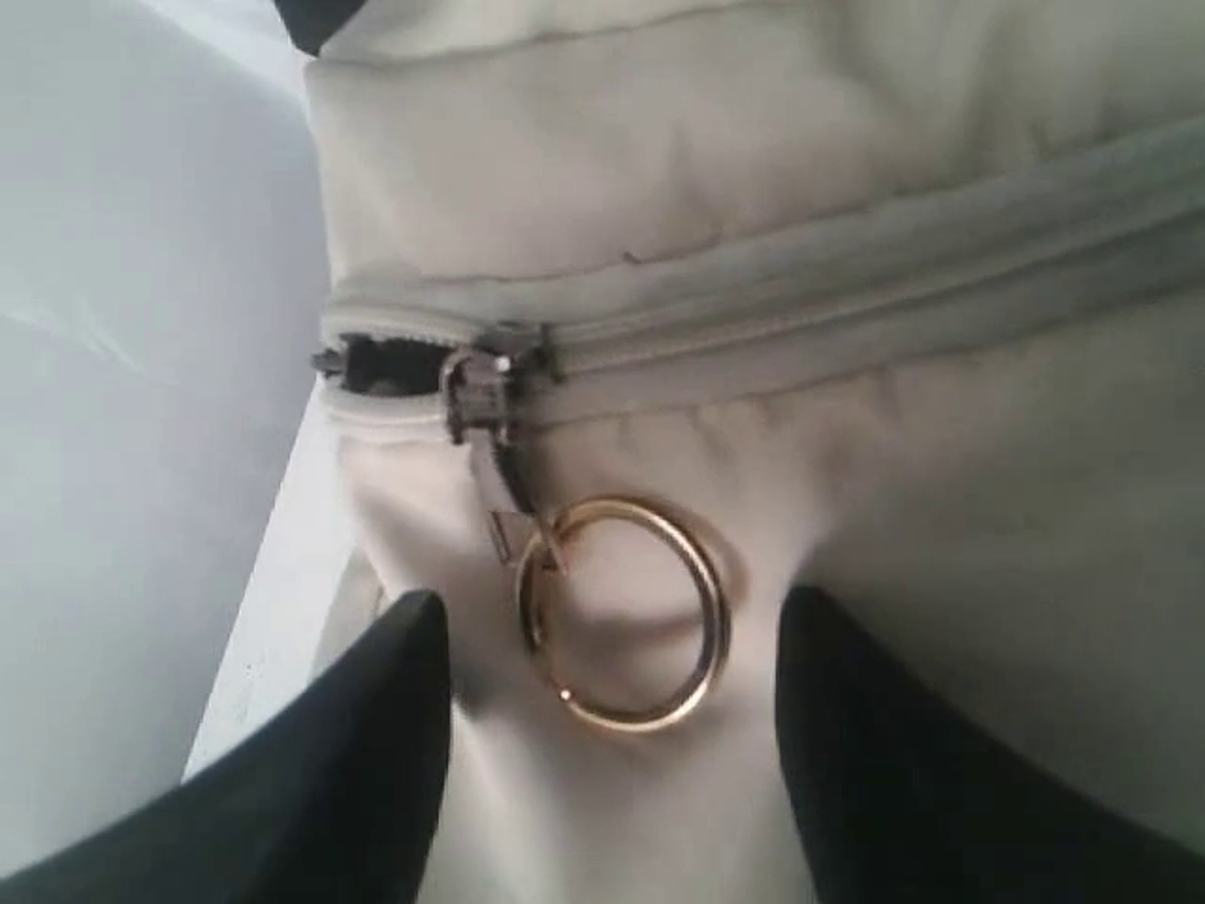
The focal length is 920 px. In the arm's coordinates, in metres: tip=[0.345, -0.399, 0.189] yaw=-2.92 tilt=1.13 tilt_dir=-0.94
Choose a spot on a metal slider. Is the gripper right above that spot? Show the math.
Metal slider: pixel (473, 385)
Going straight down, the gripper lands at: (629, 664)
Gap right in the picture ≈ 0.001 m
Gap up in the picture ≈ 0.027 m
Picture right, in the arm's axes = (cos(yaw), sin(yaw)) = (cos(-2.92), sin(-2.92)) = (-0.976, -0.220)
Picture up, in the arm's axes = (-sin(yaw), cos(yaw)) = (0.220, -0.976)
Move = gap right × picture right + gap up × picture up = 0.001 × (-0.976, -0.220) + 0.027 × (0.220, -0.976) = (0.005, -0.027) m
Target = tip + move = (0.345, -0.399) + (0.005, -0.027) = (0.350, -0.426) m
Distance to move = √(0.005² + (-0.027)²) = 0.027 m
Lined up (within 0.02 m)? 0.027 ≥ 0.02, so no
